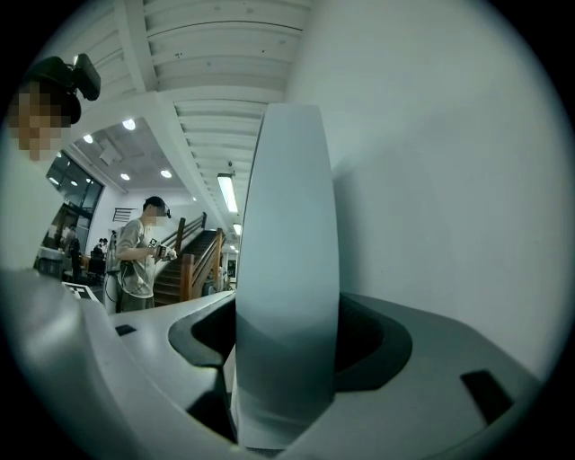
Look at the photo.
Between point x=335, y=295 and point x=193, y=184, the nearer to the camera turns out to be point x=335, y=295.
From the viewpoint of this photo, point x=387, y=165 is 101 millimetres away.
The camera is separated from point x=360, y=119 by 130 millimetres.
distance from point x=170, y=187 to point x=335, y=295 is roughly 5108 millimetres
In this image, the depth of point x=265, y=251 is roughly 79 millimetres.
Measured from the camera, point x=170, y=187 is 3349 millimetres away.
